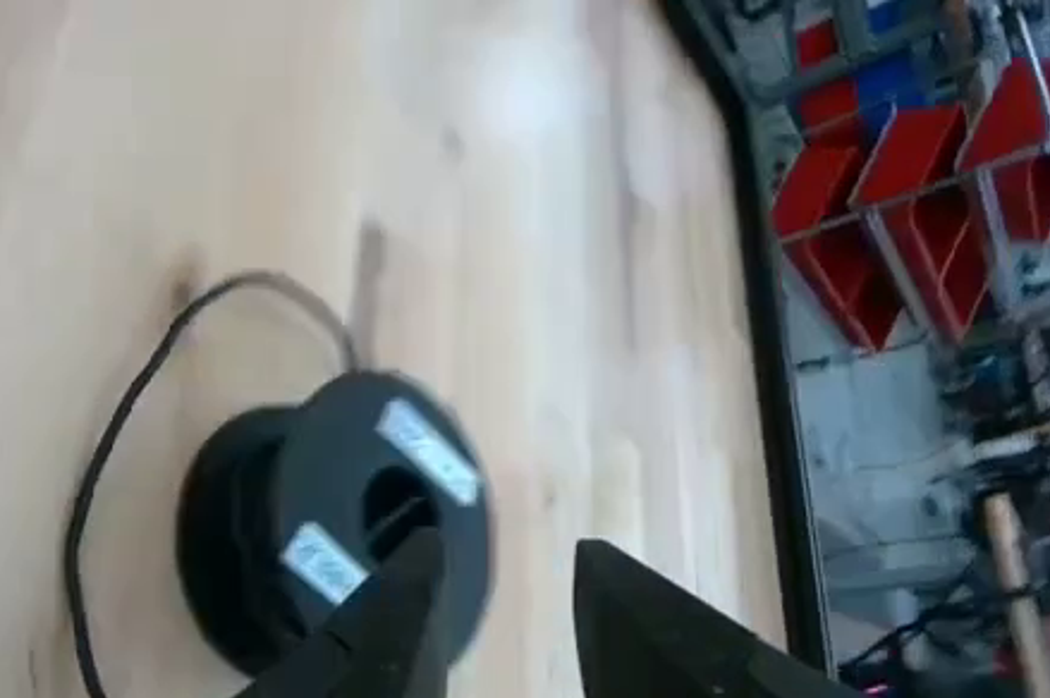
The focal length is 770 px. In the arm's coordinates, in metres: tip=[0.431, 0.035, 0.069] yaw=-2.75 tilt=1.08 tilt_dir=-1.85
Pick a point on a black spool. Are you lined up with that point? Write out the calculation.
Black spool: pixel (333, 474)
Spot straight below the gripper: (261, 611)
Gap right in the image: about 0.002 m
Gap up in the image: about 0.024 m
Image right, in the arm's axes = (cos(yaw), sin(yaw)) = (cos(-2.75), sin(-2.75)) = (-0.924, -0.382)
Image up, in the arm's axes = (-sin(yaw), cos(yaw)) = (0.382, -0.924)
Move = gap right * image right + gap up * image up = 0.002 * (-0.924, -0.382) + 0.024 * (0.382, -0.924) = (0.007, -0.023) m
New position = tip + move = (0.431, 0.035) + (0.007, -0.023) = (0.438, 0.012) m
Distance to move = sqrt(0.007^2 + (-0.023)^2) = 0.024 m
Lined up (within 0.02 m)? 0.024 >= 0.02, so no
